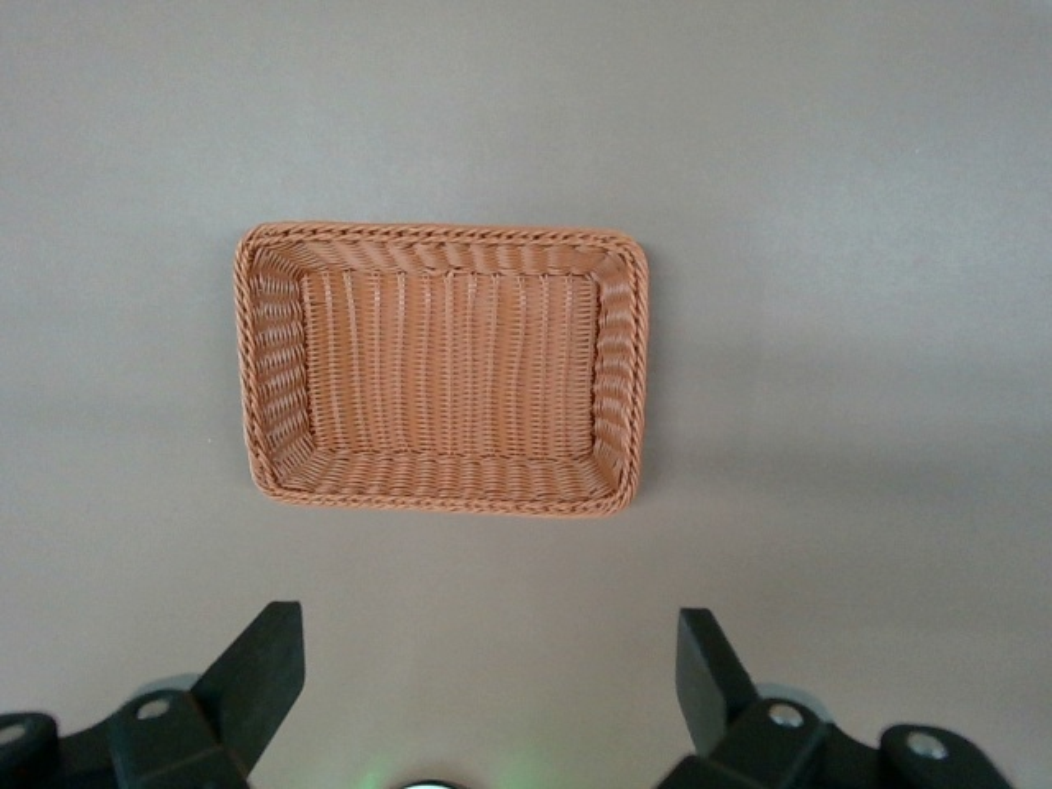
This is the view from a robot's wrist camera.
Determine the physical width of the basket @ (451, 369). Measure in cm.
Just about 24cm.
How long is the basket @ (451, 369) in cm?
34cm, roughly.
